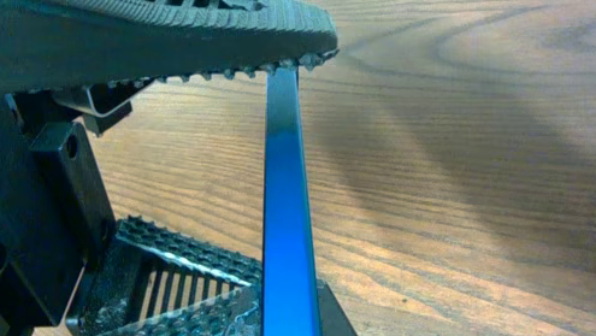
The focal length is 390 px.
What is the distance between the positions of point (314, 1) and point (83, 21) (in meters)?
0.47

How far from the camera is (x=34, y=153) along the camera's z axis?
10.7 cm

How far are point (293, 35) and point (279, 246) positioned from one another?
4.2 cm

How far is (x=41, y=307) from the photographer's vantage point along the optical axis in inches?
4.36

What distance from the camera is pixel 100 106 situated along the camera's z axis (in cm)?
14.9

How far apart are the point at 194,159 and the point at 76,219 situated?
0.32 m

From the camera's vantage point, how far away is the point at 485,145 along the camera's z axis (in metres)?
0.32

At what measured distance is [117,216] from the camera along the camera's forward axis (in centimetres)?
44.6

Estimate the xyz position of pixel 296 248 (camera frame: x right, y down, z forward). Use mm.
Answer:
(0, 17, 81)

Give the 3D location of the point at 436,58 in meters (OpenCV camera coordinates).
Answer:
(0.129, -0.103, 0.375)

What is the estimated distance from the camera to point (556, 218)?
276mm

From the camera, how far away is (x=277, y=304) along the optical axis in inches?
2.83

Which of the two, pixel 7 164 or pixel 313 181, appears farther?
pixel 313 181

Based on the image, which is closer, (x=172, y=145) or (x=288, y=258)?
(x=288, y=258)

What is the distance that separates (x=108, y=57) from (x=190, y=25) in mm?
14

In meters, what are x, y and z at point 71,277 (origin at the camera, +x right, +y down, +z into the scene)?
(-0.078, 0.038, 0.128)

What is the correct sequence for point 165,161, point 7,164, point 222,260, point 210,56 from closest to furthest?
point 210,56 < point 7,164 < point 222,260 < point 165,161

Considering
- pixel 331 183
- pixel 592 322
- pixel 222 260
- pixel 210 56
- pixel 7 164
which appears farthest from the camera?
pixel 331 183

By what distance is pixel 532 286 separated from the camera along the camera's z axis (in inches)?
10.35

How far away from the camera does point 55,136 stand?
4.52 inches

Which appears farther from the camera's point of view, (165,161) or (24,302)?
(165,161)

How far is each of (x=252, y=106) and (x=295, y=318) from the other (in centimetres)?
38.8

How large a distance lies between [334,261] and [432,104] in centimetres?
16.4
